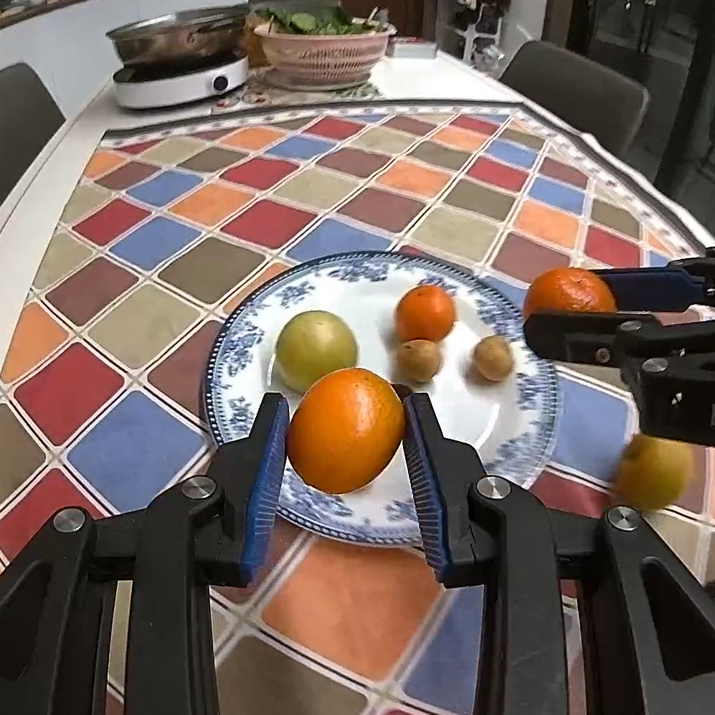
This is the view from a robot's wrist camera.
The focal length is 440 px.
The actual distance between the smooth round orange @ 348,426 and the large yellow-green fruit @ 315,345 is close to 13.6 centimeters.
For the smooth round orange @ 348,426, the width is 2.8 centimeters.
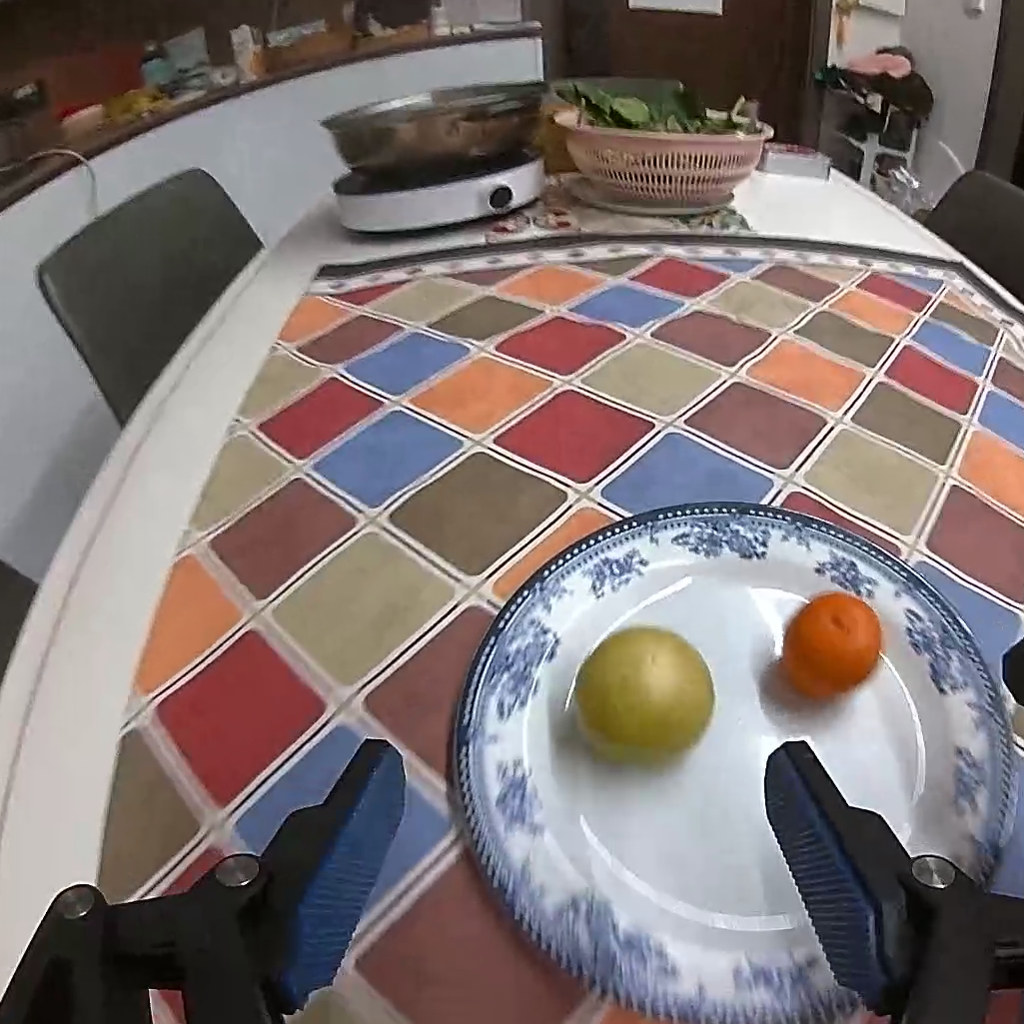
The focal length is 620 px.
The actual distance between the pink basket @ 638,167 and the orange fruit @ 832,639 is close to 54.1 centimeters.
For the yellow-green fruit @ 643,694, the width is 4.6 centimeters.
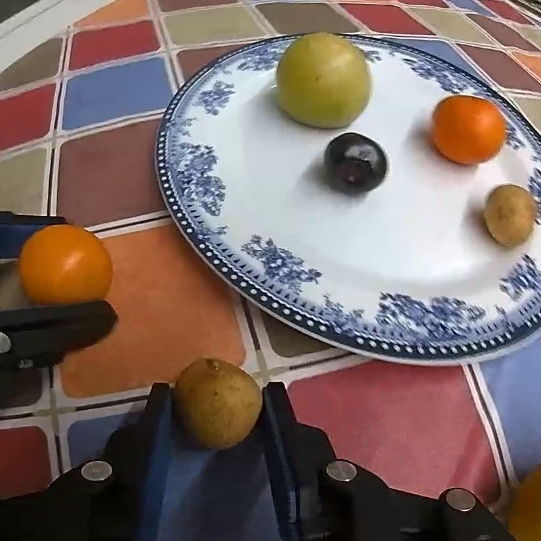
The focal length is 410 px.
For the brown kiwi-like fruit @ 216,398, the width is 2.6 centimeters.
